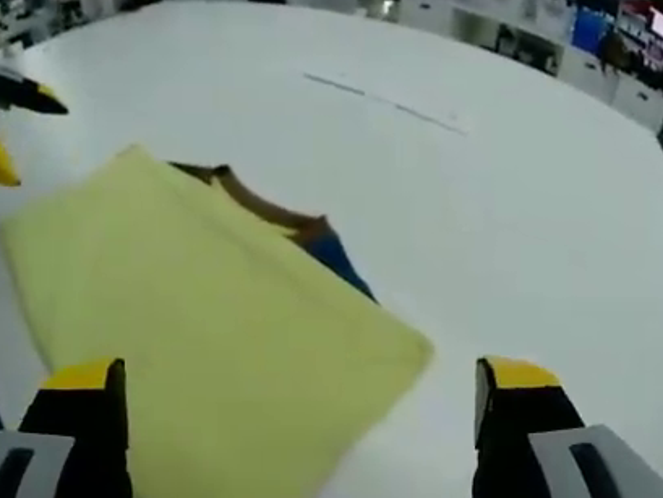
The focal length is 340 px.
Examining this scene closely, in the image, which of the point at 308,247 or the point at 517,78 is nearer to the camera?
the point at 308,247

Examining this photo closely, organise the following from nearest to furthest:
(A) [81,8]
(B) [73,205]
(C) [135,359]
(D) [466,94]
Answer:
(C) [135,359] → (B) [73,205] → (D) [466,94] → (A) [81,8]

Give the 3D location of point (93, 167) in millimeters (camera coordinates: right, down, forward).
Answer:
(-274, -88, 320)

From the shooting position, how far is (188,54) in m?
0.621

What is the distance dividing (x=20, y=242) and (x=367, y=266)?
12.69 inches

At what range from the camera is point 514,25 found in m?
1.616

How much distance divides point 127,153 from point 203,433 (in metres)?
0.326

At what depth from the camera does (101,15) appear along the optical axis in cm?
343.1

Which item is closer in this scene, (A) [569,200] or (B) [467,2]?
(A) [569,200]

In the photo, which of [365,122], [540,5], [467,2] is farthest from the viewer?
[467,2]

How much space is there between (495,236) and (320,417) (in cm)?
21.6

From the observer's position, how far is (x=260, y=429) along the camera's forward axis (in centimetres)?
16.8

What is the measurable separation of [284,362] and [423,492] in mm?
114

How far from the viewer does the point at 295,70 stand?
0.540 metres

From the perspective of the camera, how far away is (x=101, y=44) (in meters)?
0.779

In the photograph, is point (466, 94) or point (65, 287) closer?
point (65, 287)

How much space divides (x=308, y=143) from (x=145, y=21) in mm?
1233

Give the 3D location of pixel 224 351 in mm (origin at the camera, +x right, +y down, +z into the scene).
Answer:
(-64, 64, 198)

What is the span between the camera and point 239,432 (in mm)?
165

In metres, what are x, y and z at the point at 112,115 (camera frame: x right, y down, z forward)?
(-0.327, -0.194, 0.411)

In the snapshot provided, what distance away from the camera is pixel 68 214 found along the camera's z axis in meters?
0.260

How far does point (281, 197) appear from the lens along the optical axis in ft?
1.002

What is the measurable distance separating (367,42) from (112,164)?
0.651 metres
